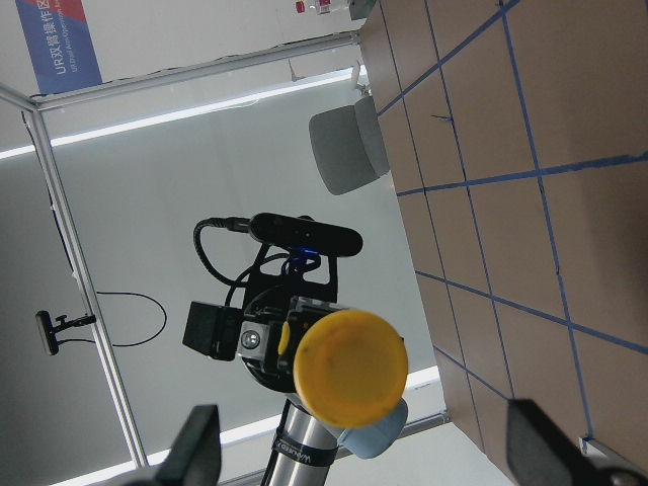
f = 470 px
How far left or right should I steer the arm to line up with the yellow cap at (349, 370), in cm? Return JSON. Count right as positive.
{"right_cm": -0.4}
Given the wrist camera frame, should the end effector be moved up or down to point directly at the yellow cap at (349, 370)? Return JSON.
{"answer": "up"}
